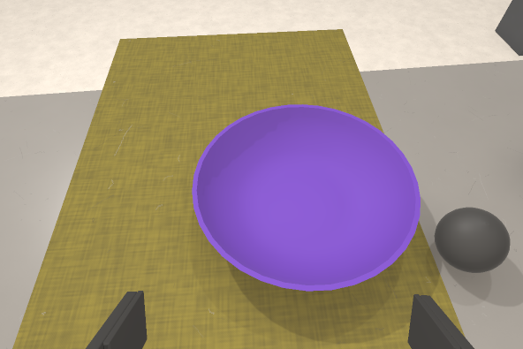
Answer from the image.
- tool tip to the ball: 0.145 m
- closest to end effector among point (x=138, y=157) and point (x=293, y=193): point (x=293, y=193)
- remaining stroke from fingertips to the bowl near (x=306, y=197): 0.148 m
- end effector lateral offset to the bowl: 0.025 m to the right
